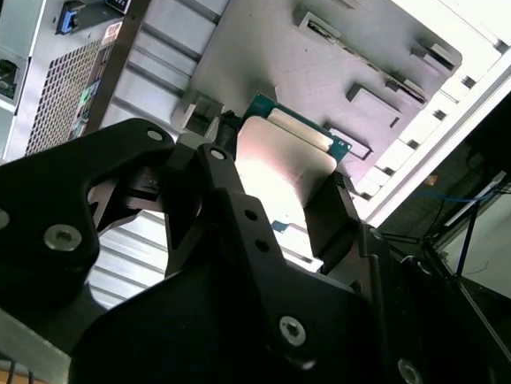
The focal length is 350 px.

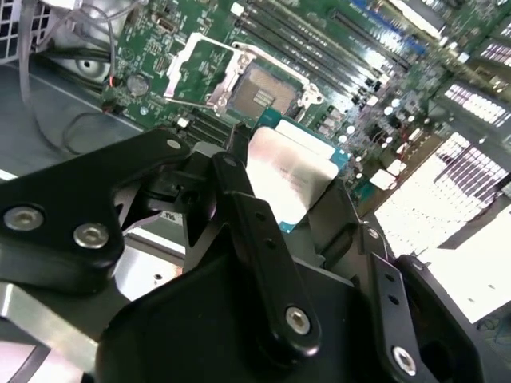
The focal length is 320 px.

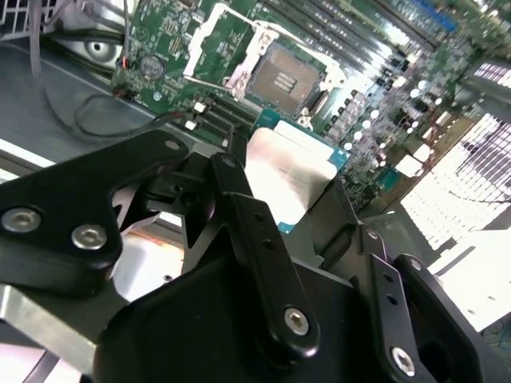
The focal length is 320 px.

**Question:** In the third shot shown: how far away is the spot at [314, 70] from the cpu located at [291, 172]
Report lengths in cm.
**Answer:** Around 18.4 cm.

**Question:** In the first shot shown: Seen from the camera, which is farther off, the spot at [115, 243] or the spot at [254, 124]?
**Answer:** The spot at [115, 243].

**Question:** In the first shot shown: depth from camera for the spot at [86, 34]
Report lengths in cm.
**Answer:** Around 22.8 cm.

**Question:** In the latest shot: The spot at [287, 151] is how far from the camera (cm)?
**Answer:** Around 14.1 cm.

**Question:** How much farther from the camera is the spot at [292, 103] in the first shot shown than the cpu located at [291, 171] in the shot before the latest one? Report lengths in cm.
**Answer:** 20.8 cm.

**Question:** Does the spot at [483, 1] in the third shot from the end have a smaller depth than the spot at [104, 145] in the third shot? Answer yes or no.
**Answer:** No.

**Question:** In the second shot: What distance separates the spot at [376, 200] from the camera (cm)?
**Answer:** Around 34.9 cm.

